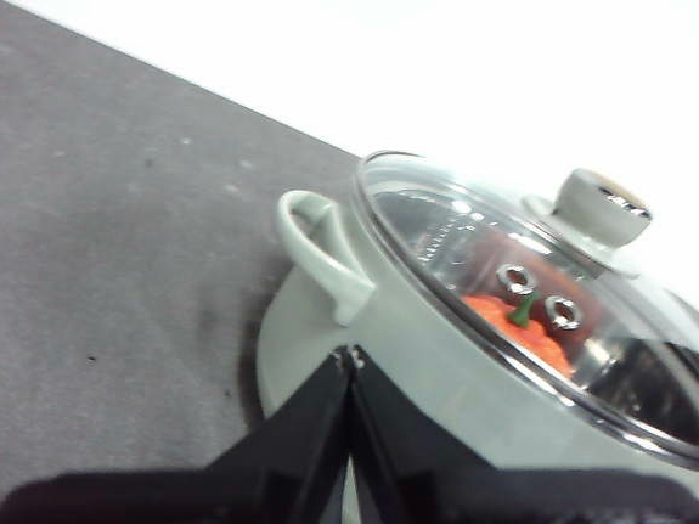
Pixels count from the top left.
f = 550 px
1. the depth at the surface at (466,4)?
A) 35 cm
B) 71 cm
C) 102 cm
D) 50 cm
B) 71 cm
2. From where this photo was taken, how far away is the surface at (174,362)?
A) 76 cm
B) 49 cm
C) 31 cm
C) 31 cm
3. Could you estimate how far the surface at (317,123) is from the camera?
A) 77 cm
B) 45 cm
A) 77 cm
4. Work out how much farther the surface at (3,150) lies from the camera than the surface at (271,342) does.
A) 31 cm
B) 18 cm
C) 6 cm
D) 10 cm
D) 10 cm
